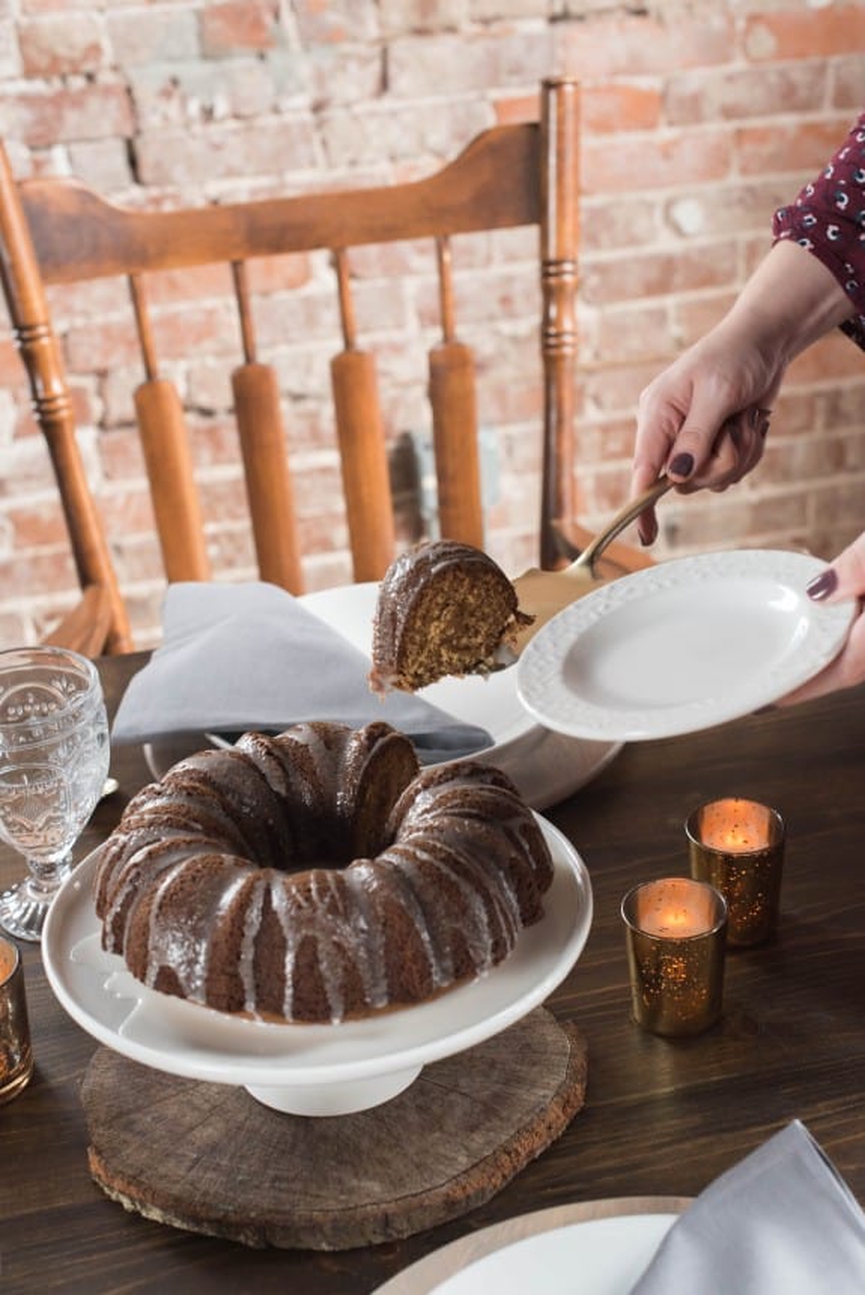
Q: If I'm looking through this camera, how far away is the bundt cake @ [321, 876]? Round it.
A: about 111cm
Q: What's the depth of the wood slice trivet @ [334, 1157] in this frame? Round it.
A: about 115cm
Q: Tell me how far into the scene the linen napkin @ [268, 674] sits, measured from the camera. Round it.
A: about 151cm
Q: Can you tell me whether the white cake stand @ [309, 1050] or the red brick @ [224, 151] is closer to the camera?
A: the white cake stand
